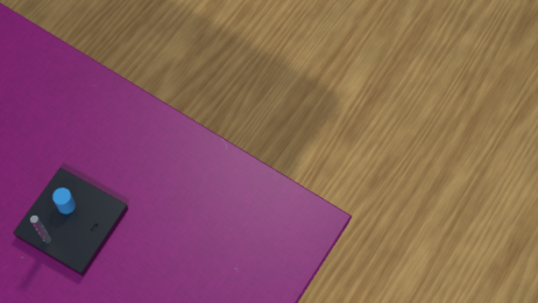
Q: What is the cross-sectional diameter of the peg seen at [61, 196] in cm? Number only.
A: 2
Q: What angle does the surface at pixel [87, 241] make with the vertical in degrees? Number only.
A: 90
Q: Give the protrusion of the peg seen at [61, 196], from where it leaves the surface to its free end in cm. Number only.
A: 3
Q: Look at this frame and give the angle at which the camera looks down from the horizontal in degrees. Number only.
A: 64
